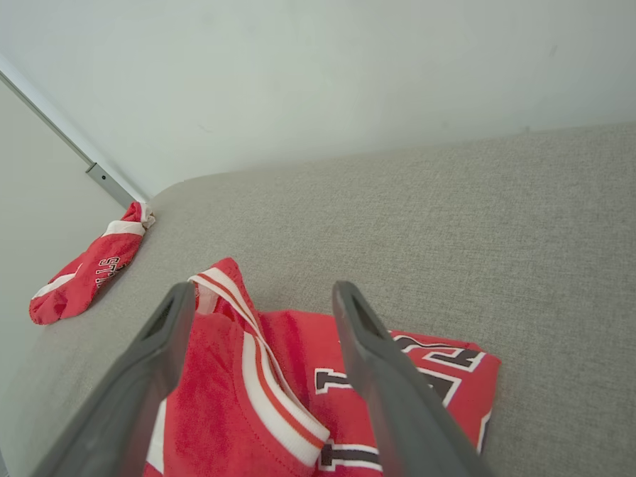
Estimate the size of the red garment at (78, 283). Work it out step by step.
Actual size ~ 23.9 cm
Opposite edges: (37, 323), (152, 215)
Size in pixels = sqrt((152 - 37)**2 + (323 - 215)**2) = 158 px
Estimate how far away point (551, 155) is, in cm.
24.4
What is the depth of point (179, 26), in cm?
52.2
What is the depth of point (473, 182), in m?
0.259
